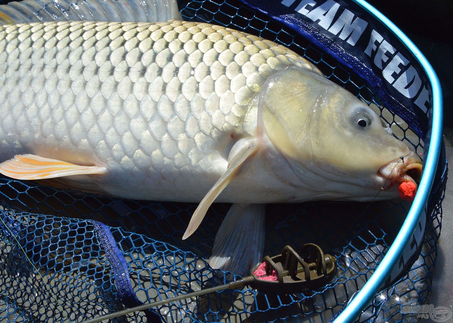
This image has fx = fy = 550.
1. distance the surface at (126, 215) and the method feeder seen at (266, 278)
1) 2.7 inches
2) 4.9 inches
2
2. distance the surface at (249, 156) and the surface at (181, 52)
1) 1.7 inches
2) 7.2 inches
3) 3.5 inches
3
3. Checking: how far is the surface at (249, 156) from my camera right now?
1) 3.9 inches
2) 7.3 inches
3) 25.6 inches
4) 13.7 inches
4
